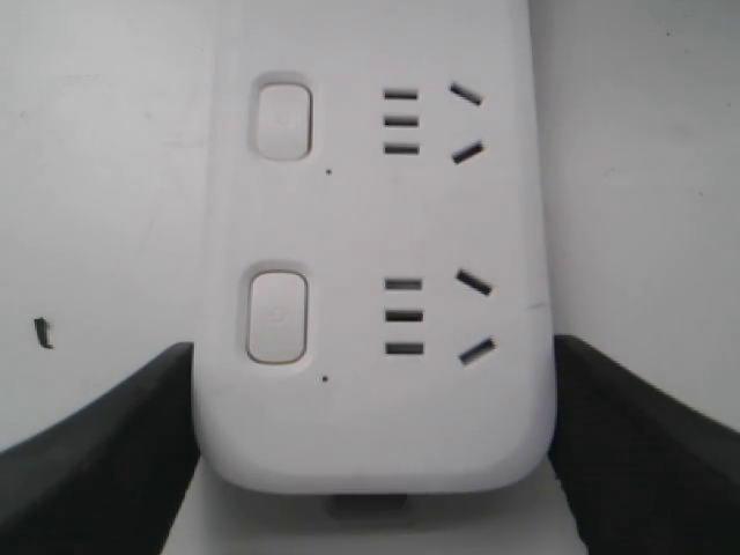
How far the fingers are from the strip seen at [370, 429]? roughly 1.9 cm
